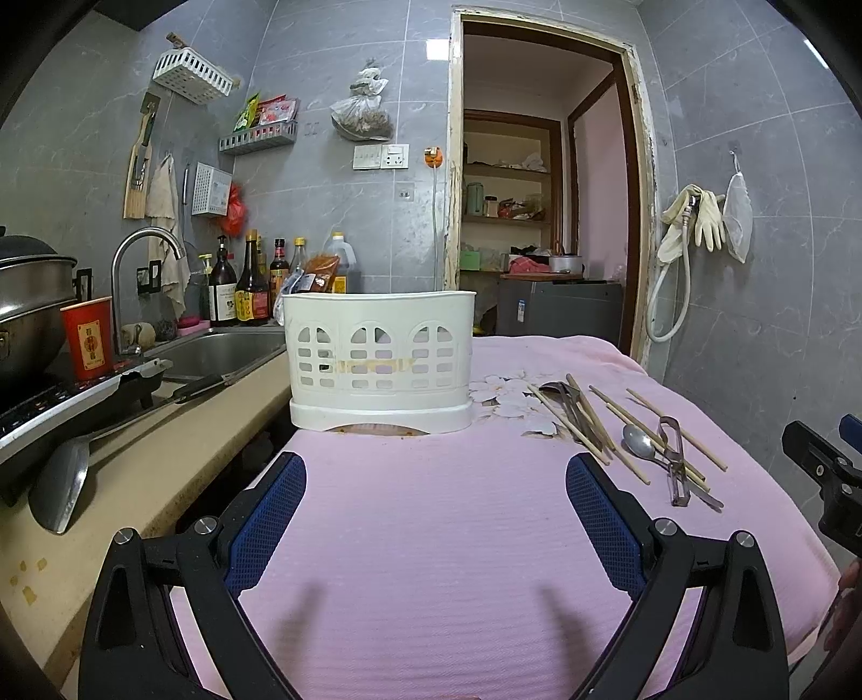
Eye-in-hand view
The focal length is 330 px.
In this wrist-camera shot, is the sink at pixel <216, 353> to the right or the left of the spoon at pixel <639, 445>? Left
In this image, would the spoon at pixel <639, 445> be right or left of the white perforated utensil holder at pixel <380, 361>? Right
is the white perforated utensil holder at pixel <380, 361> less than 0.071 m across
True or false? False
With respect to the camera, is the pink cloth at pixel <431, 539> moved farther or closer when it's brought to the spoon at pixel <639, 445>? Farther
